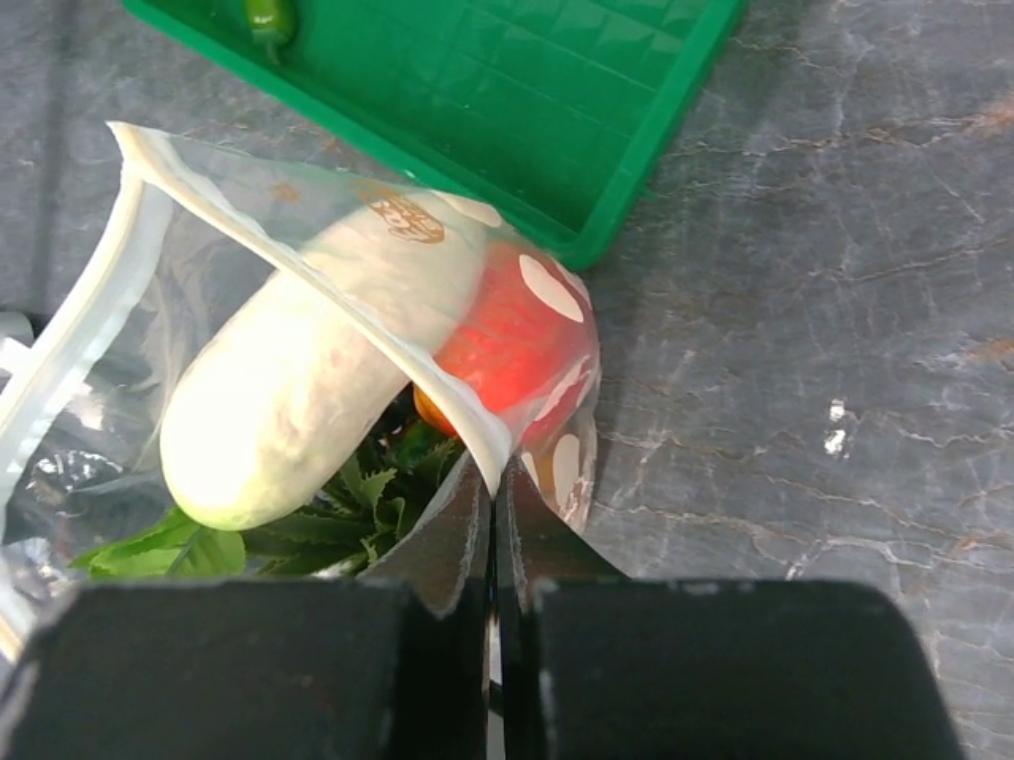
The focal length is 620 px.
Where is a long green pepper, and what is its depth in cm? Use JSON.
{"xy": [270, 27], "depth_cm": 39.0}
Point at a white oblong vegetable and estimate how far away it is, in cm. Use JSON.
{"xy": [287, 388], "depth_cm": 16.5}
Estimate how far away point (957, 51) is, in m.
0.26
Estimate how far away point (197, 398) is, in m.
0.16
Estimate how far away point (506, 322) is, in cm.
15.5
